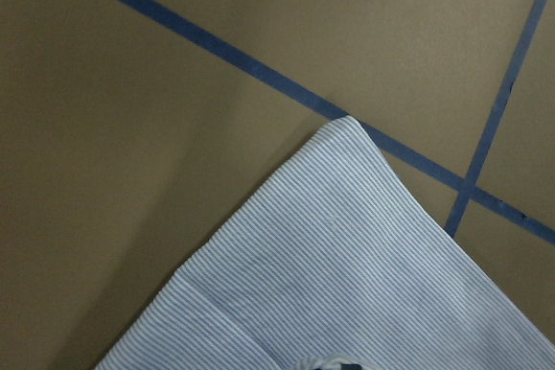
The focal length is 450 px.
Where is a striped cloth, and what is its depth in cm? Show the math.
Pixel: (331, 263)
Edge pixels: (335, 120), (335, 353)
Span in pixels = 353 - 120 = 233 px
Actual span: about 13.9 cm
Distance = focal length * actual span / span in pixels = 450 * 13.9 / 233 = 26.8 cm
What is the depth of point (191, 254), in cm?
25.5
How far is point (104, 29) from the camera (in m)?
0.244
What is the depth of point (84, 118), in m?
0.240
